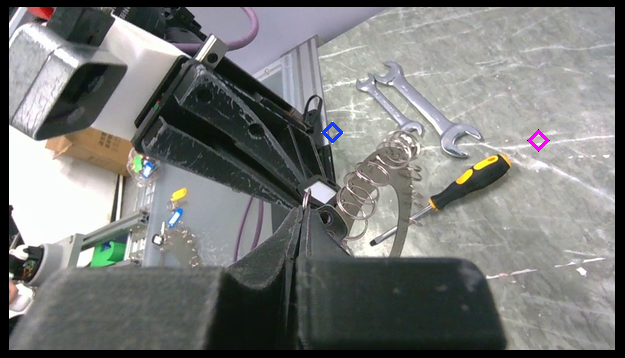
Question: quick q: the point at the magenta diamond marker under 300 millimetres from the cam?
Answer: No.

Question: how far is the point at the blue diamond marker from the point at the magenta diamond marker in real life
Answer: Roughly 300 millimetres.

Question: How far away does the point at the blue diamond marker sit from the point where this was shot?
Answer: Roughly 546 millimetres.

